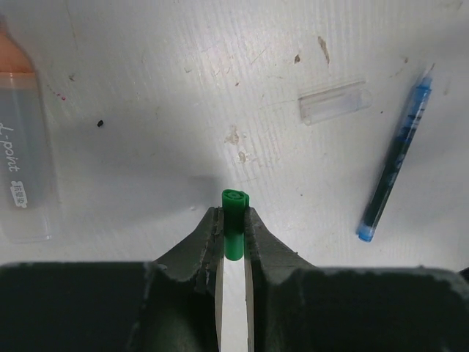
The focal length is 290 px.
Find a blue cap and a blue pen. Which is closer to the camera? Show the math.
Blue cap: at (365, 232), depth ≈ 20.9 cm
Blue pen: at (401, 143), depth ≈ 18.6 cm
Comparison: 18.6 < 20.9
Closer to the camera: blue pen
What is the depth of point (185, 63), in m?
0.138
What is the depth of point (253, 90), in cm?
15.2
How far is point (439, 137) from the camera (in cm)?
20.1
